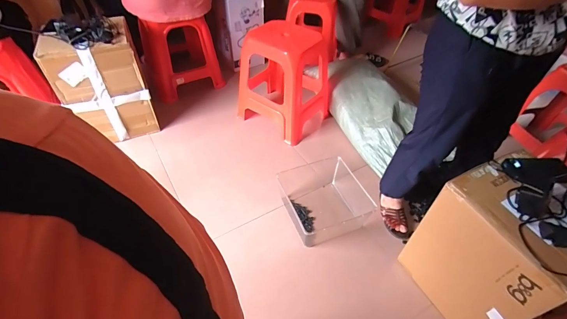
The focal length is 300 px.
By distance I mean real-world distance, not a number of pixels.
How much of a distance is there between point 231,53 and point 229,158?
32.13 inches

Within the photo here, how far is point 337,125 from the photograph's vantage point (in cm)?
170.1

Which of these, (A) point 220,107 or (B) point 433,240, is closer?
(B) point 433,240

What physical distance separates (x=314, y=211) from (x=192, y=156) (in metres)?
0.654

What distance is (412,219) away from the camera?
1.249 metres

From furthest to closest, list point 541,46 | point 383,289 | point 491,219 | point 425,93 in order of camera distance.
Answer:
1. point 383,289
2. point 425,93
3. point 491,219
4. point 541,46

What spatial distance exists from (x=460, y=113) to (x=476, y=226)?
0.291 m

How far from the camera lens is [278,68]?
5.643 feet

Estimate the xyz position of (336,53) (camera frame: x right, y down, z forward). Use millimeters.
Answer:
(363, -732, 2085)

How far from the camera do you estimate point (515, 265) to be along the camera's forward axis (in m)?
0.694

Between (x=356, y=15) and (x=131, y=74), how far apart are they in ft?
4.329

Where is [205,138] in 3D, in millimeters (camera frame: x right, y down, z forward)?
(-391, -104, 1518)

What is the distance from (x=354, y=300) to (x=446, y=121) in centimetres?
64.5

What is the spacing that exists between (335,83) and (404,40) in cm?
71.7

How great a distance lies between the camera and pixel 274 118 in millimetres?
1588

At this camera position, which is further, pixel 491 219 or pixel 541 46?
pixel 491 219

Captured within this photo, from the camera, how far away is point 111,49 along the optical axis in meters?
1.202

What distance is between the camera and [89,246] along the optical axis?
0.106 meters

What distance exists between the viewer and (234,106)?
171.5cm

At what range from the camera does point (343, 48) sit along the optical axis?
2.073 meters

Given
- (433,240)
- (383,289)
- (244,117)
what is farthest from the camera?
(244,117)

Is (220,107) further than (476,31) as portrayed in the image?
Yes

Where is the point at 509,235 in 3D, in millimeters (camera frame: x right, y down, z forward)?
(519, 175, 696)
